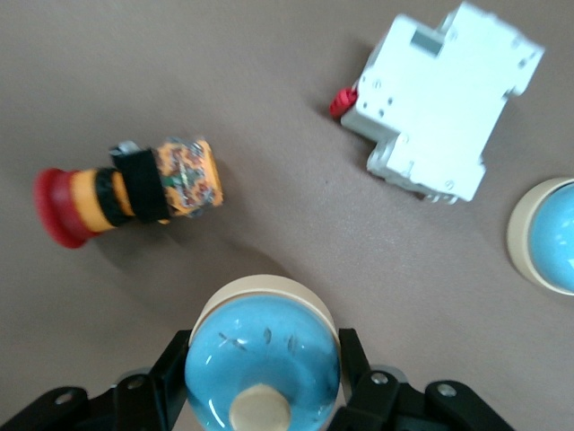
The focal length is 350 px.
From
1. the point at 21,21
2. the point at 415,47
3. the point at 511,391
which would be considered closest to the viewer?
the point at 415,47

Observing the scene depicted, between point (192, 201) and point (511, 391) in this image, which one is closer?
point (192, 201)

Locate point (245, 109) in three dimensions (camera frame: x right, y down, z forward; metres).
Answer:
(-0.023, -0.056, 0.180)

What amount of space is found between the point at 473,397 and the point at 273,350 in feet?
0.203

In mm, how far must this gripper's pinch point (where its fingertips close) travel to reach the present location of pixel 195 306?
48

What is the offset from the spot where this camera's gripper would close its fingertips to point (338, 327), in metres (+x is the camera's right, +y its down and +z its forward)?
(0.038, 0.001, 0.028)

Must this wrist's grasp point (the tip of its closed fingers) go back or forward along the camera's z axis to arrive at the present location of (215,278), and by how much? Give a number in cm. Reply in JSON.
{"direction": "forward", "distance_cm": 2.3}

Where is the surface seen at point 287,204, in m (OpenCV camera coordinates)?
(-0.001, -0.007, 0.185)

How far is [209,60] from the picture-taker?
0.177m

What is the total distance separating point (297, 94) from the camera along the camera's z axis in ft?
0.593

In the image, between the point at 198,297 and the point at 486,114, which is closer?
the point at 486,114

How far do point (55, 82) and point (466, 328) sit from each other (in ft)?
0.842

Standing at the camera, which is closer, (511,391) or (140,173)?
(140,173)

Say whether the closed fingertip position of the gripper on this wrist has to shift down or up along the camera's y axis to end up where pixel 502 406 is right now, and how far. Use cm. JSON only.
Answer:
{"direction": "down", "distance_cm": 5.1}

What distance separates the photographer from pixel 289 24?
178 millimetres

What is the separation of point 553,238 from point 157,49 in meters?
0.220

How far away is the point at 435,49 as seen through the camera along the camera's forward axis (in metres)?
0.148

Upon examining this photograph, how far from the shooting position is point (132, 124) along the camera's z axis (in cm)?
17.8

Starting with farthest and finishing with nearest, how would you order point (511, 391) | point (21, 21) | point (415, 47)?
point (511, 391)
point (21, 21)
point (415, 47)

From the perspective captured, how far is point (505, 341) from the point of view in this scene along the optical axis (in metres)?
0.198

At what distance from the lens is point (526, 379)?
20.0 centimetres

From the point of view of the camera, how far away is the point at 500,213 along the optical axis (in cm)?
19.2

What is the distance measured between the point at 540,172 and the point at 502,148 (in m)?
0.026

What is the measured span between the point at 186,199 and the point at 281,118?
0.066 m

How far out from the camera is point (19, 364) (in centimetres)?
18.5

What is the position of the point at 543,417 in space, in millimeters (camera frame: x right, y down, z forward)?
(150, 117, 202)

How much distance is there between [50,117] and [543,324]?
292 mm
